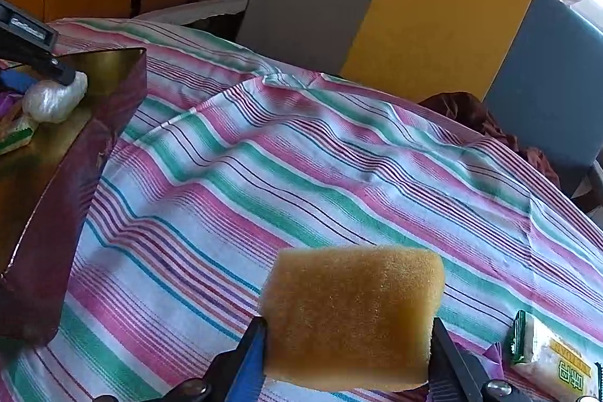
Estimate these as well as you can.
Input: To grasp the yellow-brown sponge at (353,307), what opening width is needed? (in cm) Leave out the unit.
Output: 6.1
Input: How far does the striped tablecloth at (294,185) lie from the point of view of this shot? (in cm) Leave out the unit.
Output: 24.2
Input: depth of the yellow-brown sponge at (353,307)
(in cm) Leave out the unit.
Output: 11.2
